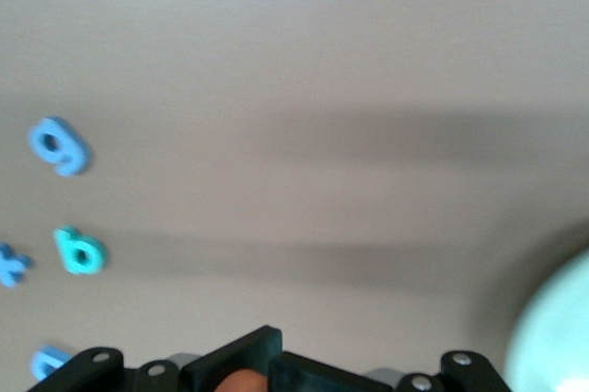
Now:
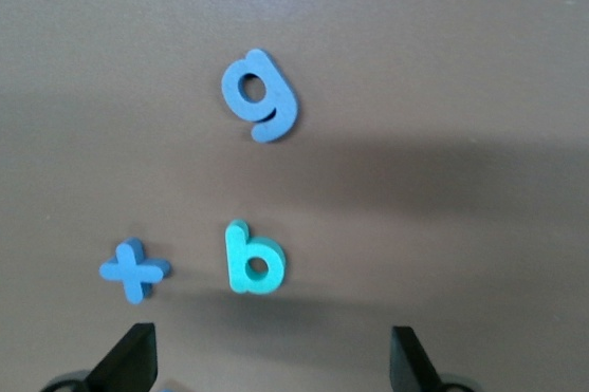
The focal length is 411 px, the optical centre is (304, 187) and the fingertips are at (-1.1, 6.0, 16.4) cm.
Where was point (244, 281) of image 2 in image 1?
[74, 265]
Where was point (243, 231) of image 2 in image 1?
[68, 233]
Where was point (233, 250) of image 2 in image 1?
[62, 246]
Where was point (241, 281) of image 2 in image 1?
[73, 265]
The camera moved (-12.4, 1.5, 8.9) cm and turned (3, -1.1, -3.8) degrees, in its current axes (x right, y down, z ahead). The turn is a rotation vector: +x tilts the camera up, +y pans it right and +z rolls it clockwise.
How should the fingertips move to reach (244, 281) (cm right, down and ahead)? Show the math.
Match in image 1: (74, 265)
Lens distortion: small
Without the rotation = (74, 265) rotated by (-3, 1.1, 3.8) degrees = (77, 271)
Shift in x = 77 - 244 = -167 px
Pixels from centre = 77 - 304 = -227 px
Depth = (focal length × move right - pixels from centre × move ahead) / shift = (411 × (-12.4) - (-227) × 8.9) / (-167) = (-5096.4 - (-2020.3)) / (-167) = -3076.1 / (-167) = 18.4 cm
Right of the camera = (x - centre x) × depth / focal length = (244 - 304) × 18.4 / 411 = -2.7 cm
Down from the camera = (y - centre y) × depth / focal length = (281 - 187) × 18.4 / 411 = 4.2 cm
From the fingertips = (right, down, depth) - fingertips = (-2.7, 4.2, 18.4) - (-1.1, 6.0, 16.4) = (-1.6, -1.8, 2.0) cm
Between the fingers? no
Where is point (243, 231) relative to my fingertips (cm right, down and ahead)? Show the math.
Match in image 1: (68, 233)
Lens distortion: small
Without the rotation = (68, 233) rotated by (-3, 1.1, 3.8) degrees = (74, 239)
Shift in x = 74 - 243 = -169 px
Pixels from centre = 74 - 304 = -230 px
Depth = (focal length × move right - pixels from centre × move ahead) / shift = (411 × (-12.4) - (-230) × 8.9) / (-169) = (-5096.4 - (-2047)) / (-169) = -3049.4 / (-169) = 18.0 cm
Right of the camera = (x - centre x) × depth / focal length = (243 - 304) × 18.0 / 411 = -2.7 cm
Down from the camera = (y - centre y) × depth / focal length = (231 - 187) × 18.0 / 411 = 1.9 cm
From the fingertips = (right, down, depth) - fingertips = (-2.7, 1.9, 18.0) - (-1.1, 6.0, 16.4) = (-1.6, -4.1, 1.6) cm
Between the fingers? no
